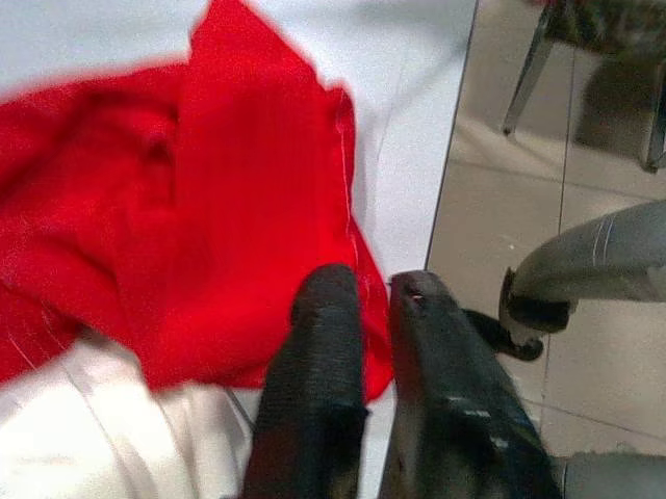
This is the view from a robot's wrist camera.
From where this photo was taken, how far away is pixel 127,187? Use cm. The camera is 19.9 centimetres from pixel 127,187.
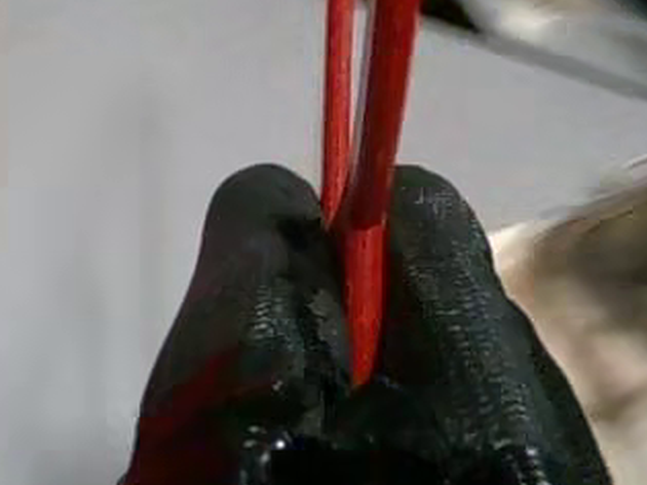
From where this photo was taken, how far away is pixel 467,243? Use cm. The camera is 7.5 centimetres from pixel 467,243.
